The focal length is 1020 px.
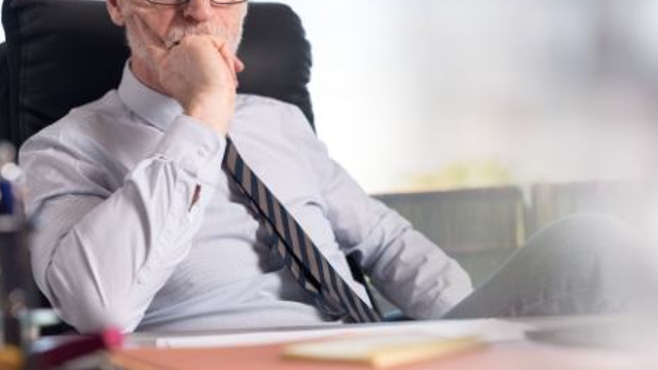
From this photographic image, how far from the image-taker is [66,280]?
3.20 ft

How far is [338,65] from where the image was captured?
8.96 feet

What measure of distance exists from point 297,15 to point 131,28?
0.33 meters

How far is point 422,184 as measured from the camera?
287cm

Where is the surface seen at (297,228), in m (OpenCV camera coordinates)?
(-0.04, 0.05, 1.18)

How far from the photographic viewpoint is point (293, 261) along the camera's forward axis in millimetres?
1177

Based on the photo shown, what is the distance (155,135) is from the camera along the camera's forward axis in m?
1.24

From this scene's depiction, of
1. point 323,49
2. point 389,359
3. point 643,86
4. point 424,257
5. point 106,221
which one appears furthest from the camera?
point 323,49

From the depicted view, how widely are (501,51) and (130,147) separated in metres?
1.83

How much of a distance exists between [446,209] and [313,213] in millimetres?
1479

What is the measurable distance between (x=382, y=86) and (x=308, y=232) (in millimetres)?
1610

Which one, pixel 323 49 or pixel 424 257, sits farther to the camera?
pixel 323 49

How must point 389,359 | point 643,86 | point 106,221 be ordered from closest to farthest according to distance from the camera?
1. point 389,359
2. point 643,86
3. point 106,221

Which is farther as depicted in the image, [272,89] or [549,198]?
[549,198]

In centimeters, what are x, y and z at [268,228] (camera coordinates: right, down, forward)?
(-7, 5, 120)

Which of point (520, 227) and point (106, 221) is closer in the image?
point (106, 221)

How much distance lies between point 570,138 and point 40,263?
2.01 meters

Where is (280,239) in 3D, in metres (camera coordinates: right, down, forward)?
(-0.06, 0.06, 1.18)

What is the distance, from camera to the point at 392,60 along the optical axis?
287 centimetres

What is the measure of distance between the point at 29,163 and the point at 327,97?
160 cm

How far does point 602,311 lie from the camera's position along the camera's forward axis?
2.99ft

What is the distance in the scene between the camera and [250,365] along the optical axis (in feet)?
1.60

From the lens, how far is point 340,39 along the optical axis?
2.71m
